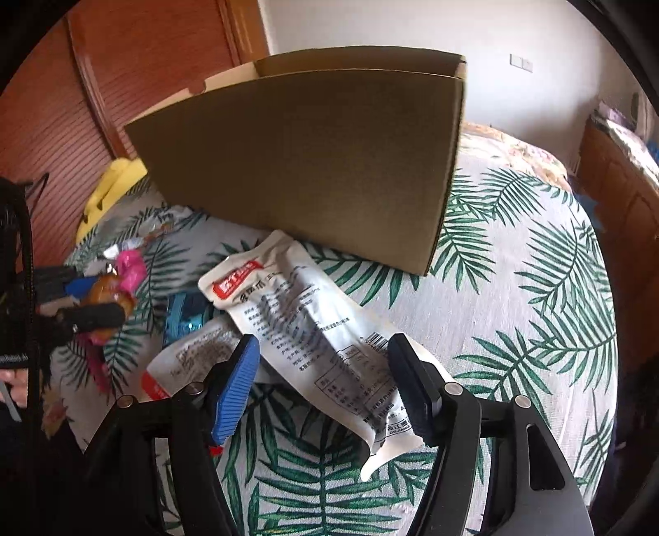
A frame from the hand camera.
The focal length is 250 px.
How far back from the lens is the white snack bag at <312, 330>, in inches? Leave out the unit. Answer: 5.0
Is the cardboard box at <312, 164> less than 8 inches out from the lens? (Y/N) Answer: Y.
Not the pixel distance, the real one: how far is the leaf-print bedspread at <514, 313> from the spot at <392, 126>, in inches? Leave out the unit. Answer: 5.3
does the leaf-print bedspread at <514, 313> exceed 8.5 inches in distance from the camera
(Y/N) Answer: N.
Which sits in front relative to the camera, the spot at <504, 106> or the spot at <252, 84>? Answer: spot at <252, 84>
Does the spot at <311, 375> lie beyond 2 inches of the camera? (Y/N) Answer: Y.
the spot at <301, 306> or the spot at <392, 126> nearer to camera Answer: spot at <392, 126>
